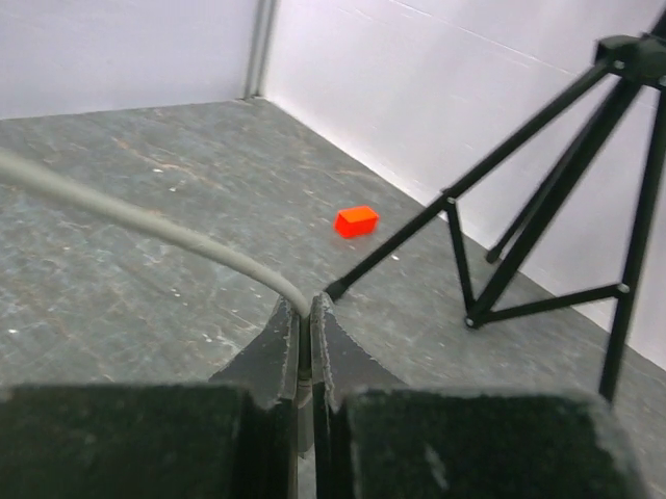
**Give an estimate of the distance between the spot at [597, 243] and the spot at [323, 264].
A) 16.1 cm B) 34.3 cm**
B

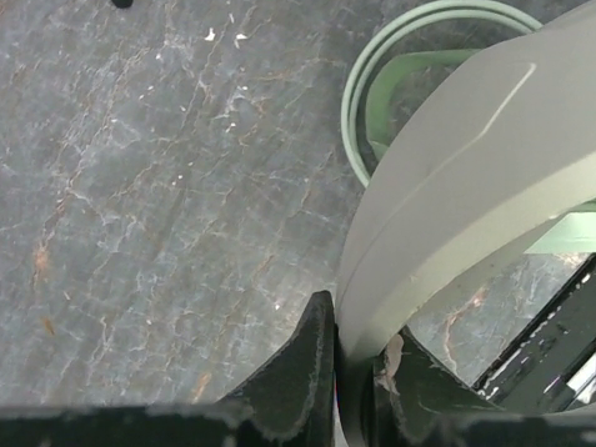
**Give an estimate of the distance between the spot at [557, 120] and the spot at [314, 247].
A) 37.2 cm B) 23.8 cm**
A

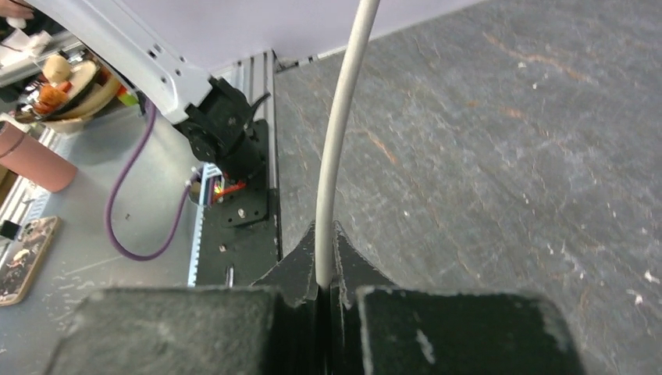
**Give an estimate of the distance between the spot at [383, 55] and the spot at [217, 205].
A) 37.6 cm B) 21.3 cm**
A

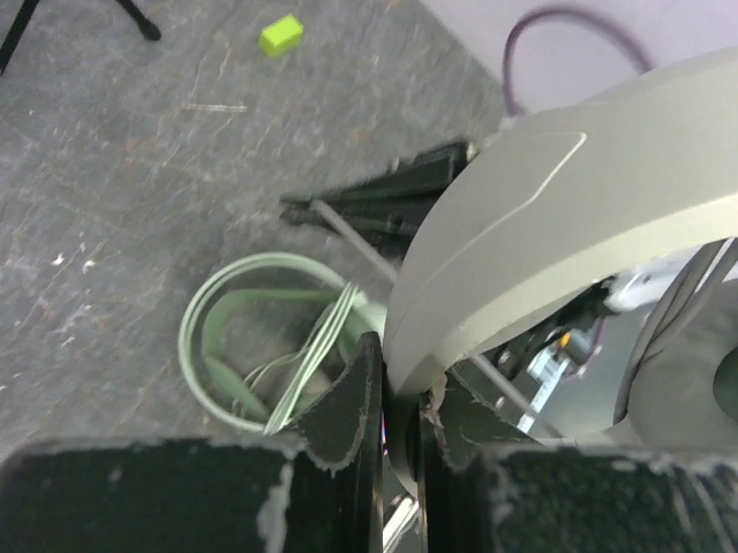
**Give an estimate of the distance between the spot at [355, 138] and the spot at [415, 40].
A) 92.9 cm B) 56.1 cm C) 33.9 cm D) 20.5 cm**
D

